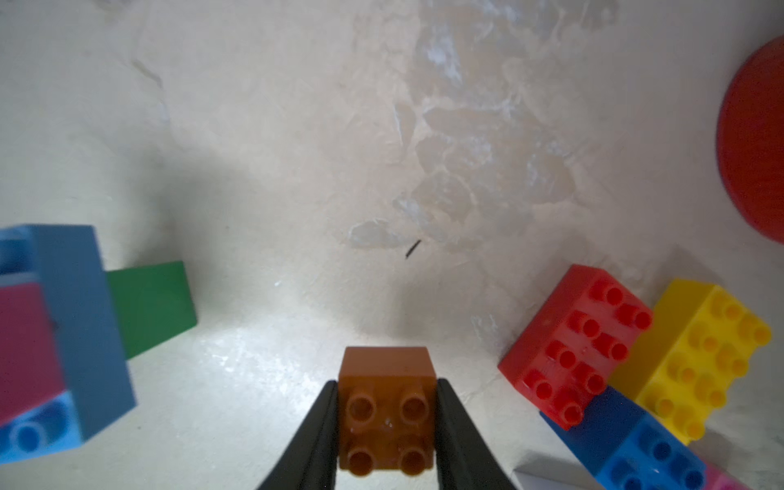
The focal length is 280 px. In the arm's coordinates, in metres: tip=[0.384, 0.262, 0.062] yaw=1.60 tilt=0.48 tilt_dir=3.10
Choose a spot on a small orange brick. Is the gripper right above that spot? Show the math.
Small orange brick: pixel (386, 419)
Going straight down, the gripper lands at: (389, 399)
Offset right in the picture ≈ -0.001 m
Offset up in the picture ≈ 0.000 m
Picture right, in the arm's axes = (cos(yaw), sin(yaw)) = (cos(1.60), sin(1.60)) = (-0.029, 1.000)
Picture up, in the arm's axes = (-sin(yaw), cos(yaw)) = (-1.000, -0.029)
Move = offset right × picture right + offset up × picture up = -0.001 × (-0.029, 1.000) + 0.000 × (-1.000, -0.029) = (0.000, -0.001) m
Target = tip + move = (0.384, 0.262) + (0.000, -0.001) = (0.384, 0.261) m
Length of the move = √(0.000² + (-0.001)²) = 0.001 m
Lined up (within 0.02 m)? 0.001 < 0.02, so yes
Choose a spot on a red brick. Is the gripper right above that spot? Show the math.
Red brick: pixel (572, 339)
Going straight down, the gripper lands at: (389, 399)
Offset right in the picture ≈ 0.084 m
Offset up in the picture ≈ 0.011 m
Picture right, in the arm's axes = (cos(yaw), sin(yaw)) = (cos(1.60), sin(1.60)) = (-0.029, 1.000)
Picture up, in the arm's axes = (-sin(yaw), cos(yaw)) = (-1.000, -0.029)
Move = offset right × picture right + offset up × picture up = 0.084 × (-0.029, 1.000) + 0.011 × (-1.000, -0.029) = (-0.013, 0.084) m
Target = tip + move = (0.384, 0.262) + (-0.013, 0.084) = (0.371, 0.346) m
Length of the move = √((-0.013)² + 0.084²) = 0.085 m
Lined up (within 0.02 m)? 0.085 ≥ 0.02, so no
